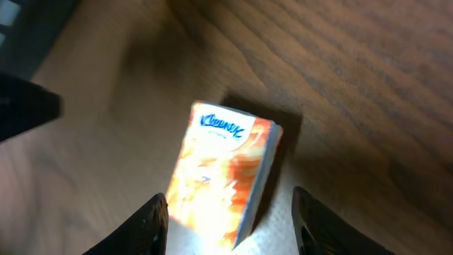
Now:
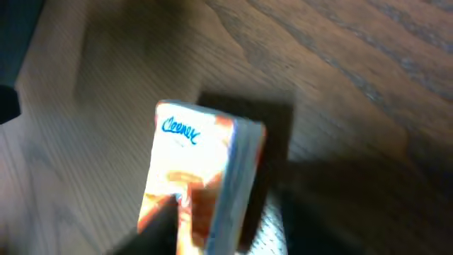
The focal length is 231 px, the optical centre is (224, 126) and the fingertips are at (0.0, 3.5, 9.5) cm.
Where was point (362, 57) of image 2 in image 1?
[359, 104]
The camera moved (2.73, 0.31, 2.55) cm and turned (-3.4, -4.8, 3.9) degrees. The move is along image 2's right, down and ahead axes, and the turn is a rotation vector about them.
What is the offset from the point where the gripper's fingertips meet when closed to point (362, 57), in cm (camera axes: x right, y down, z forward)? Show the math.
In image 1: (359, 104)
Lens distortion: small
With the camera's turn undone = (359, 104) rotated by (3.4, 4.8, -3.9) degrees = (385, 78)
Shift in x = 385 - 362 = 23 px
Pixels from centre = 385 - 224 = 161 px
Depth = (focal length · move right - pixels from centre · move ahead) / shift = (231 · 2.73 - 161 · 2.55) / 23 = (630.63 - 410.55) / 23 = 220.08 / 23 = 9.6 cm
Right of the camera = (x - centre x) · depth / focal length = (362 - 224) · 9.6 / 231 = 5.7 cm
Down from the camera = (y - centre y) · depth / focal length = (57 - 126) · 9.6 / 231 = -2.9 cm
From the fingertips = (right, down, depth) - fingertips = (5.7, -2.9, 9.6) - (0.0, 3.5, 9.5) = (5.7, -6.4, 0.1) cm
If I closed now, would that point be between the fingertips? no
